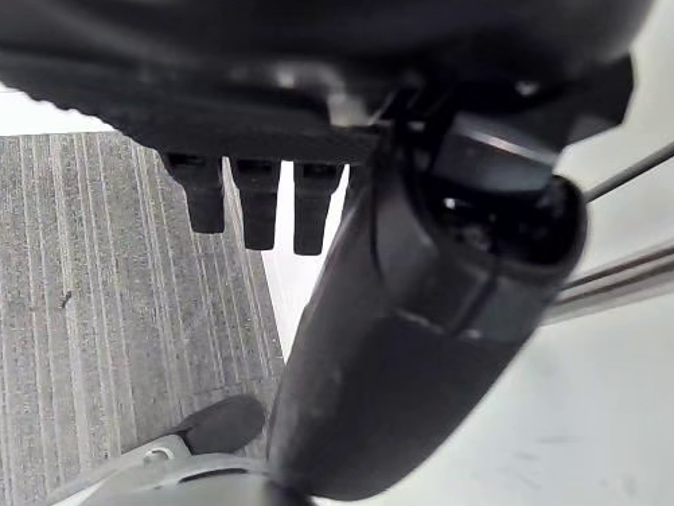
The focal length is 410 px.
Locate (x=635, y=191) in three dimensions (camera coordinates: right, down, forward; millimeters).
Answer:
(79, -16, 110)

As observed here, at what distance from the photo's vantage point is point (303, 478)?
0.302ft

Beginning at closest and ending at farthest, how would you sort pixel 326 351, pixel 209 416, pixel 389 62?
pixel 389 62, pixel 326 351, pixel 209 416

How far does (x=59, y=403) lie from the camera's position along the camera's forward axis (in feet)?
1.836

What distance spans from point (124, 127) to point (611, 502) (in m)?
0.170

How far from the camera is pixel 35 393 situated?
0.555 meters

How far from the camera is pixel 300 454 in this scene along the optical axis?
0.088 m

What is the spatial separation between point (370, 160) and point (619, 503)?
0.450ft

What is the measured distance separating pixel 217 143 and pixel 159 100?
2.2 centimetres

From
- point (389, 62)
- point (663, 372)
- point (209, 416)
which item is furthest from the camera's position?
point (209, 416)

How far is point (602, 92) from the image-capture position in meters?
0.062

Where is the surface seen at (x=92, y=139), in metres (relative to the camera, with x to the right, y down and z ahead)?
(-0.417, -0.193, 0.675)

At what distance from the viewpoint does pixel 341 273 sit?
66 mm

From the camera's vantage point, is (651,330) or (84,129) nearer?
(651,330)

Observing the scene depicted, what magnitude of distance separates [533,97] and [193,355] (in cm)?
64.0

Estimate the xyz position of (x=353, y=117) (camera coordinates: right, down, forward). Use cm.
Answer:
(0.2, -2.1, 6.2)

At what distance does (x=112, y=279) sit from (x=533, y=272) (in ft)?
2.231

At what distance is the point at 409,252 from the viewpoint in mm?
55

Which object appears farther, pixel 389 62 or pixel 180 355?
pixel 180 355

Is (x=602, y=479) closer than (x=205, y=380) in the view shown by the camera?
Yes

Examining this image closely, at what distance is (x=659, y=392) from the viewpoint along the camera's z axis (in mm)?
112

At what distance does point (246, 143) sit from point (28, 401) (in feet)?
2.176

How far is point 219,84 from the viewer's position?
0.054 metres
